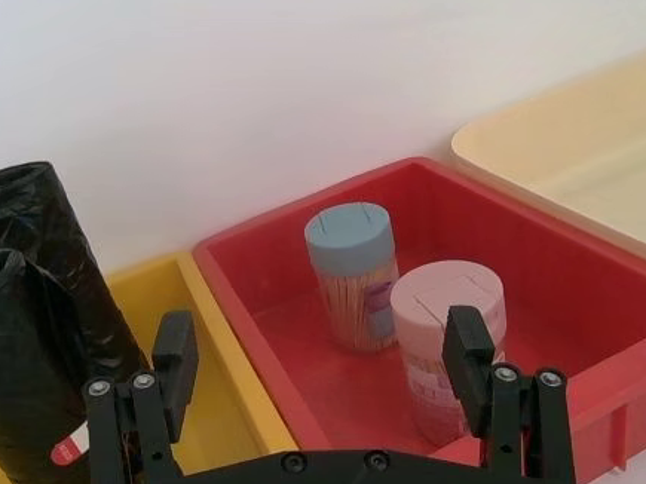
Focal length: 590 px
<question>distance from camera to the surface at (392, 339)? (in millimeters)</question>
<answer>359</answer>
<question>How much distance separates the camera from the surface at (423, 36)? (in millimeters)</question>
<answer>423</answer>
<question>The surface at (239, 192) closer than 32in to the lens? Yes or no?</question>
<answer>Yes</answer>
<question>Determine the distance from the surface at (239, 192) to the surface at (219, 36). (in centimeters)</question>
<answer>10.3</answer>
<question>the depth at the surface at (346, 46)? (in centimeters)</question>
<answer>40.2</answer>
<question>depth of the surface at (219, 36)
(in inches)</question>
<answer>14.3</answer>
